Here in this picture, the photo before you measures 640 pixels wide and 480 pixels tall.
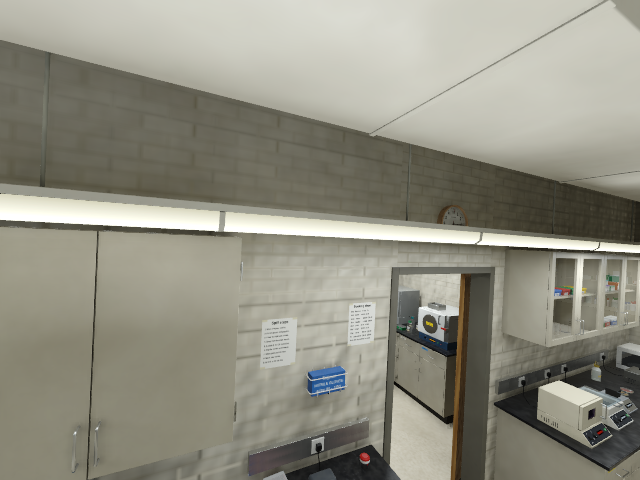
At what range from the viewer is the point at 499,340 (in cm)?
244.4

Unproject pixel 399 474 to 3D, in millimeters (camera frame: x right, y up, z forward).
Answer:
(801, -2363, 2703)

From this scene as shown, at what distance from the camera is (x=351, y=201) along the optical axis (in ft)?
5.723

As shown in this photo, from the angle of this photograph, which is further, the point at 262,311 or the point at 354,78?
the point at 262,311

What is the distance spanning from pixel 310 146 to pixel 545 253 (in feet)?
6.792

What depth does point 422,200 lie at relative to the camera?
6.579 feet

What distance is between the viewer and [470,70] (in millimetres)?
635

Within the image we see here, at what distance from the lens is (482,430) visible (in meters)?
2.356

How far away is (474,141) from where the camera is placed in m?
1.065

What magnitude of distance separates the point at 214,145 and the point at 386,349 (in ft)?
5.572

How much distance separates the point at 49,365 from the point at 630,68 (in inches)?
67.46

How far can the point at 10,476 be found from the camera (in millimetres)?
783

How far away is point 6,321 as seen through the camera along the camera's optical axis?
772 mm

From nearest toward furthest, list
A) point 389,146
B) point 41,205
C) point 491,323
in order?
point 41,205
point 389,146
point 491,323

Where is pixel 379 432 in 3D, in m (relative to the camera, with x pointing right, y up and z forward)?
(0.419, -1.354, 1.887)

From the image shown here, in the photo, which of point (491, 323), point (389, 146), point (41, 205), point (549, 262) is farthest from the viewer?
point (491, 323)

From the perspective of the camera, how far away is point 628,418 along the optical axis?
2.223 meters

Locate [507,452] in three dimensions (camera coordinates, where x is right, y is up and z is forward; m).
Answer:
(1.632, -1.849, 2.334)

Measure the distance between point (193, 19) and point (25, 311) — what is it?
92.9 centimetres

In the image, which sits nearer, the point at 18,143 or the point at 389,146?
the point at 18,143

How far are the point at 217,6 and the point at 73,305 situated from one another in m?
0.923

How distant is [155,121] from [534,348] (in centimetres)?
365.0

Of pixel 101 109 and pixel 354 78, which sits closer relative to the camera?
pixel 354 78
